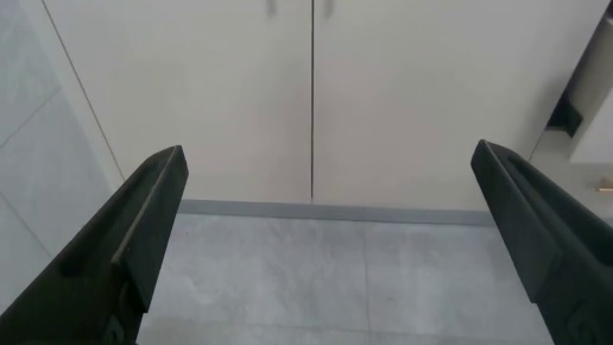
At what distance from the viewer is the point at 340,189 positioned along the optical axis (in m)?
0.872

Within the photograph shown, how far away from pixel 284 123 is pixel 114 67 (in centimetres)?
31.6

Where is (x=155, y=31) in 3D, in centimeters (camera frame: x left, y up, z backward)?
(24.6, 22.9, -62.5)

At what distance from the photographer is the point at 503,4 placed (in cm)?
57.2

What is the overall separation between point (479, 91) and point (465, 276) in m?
0.449

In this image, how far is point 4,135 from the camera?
57.9 cm

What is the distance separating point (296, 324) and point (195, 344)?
0.701 ft

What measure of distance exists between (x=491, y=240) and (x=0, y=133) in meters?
1.027

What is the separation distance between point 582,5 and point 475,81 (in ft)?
0.579

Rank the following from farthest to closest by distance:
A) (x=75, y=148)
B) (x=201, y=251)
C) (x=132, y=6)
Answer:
(x=201, y=251), (x=75, y=148), (x=132, y=6)

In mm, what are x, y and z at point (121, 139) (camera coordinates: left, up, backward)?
(380, 68, -791)

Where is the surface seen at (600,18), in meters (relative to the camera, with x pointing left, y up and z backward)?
(-0.443, 0.232, -0.579)

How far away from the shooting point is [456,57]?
0.634m

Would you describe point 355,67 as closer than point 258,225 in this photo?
Yes

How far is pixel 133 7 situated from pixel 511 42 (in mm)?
597

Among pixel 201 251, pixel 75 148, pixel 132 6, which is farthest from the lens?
pixel 201 251

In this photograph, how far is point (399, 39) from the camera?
0.617 metres

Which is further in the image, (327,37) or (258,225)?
(258,225)

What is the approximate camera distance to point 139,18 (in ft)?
2.000

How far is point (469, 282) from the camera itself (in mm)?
888

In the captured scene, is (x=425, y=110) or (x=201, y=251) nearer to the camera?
(x=425, y=110)

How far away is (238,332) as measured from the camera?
815 millimetres

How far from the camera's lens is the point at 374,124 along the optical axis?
73.8cm
